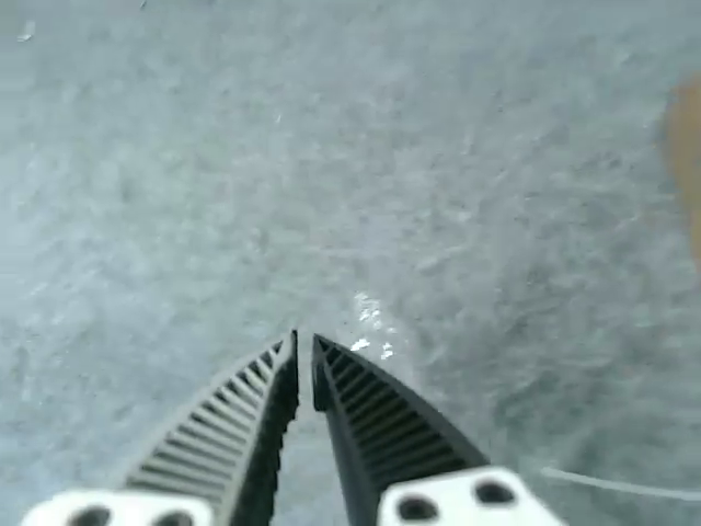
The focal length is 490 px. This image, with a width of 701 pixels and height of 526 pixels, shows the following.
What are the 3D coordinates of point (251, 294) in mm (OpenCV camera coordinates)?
(-55, 17, 278)

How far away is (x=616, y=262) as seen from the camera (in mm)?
261

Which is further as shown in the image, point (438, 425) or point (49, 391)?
point (49, 391)

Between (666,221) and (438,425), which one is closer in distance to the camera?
(438,425)

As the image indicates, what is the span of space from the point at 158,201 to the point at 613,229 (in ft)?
0.877

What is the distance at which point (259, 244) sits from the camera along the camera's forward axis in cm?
29.0

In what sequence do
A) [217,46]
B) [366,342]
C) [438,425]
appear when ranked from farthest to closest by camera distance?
1. [217,46]
2. [366,342]
3. [438,425]

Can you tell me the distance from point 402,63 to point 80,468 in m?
0.306

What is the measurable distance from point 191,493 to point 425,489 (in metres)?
0.036

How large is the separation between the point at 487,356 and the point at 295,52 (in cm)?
24.4

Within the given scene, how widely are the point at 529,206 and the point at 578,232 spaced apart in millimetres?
29

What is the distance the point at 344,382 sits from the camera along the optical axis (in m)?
0.111

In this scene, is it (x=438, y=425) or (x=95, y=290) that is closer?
(x=438, y=425)

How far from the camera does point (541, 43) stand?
326 millimetres

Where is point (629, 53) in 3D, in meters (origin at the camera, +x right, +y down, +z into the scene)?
(0.178, -0.134, 0.315)

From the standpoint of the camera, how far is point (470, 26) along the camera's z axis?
33.9cm

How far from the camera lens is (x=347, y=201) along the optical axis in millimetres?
294

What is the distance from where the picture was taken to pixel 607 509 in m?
0.218

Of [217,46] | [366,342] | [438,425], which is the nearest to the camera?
[438,425]

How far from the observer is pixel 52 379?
0.897 feet

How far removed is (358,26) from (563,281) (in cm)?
22.5

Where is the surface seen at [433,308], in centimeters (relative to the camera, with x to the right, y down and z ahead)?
(4.5, 2.3, 26.2)

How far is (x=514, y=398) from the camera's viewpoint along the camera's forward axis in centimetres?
24.0
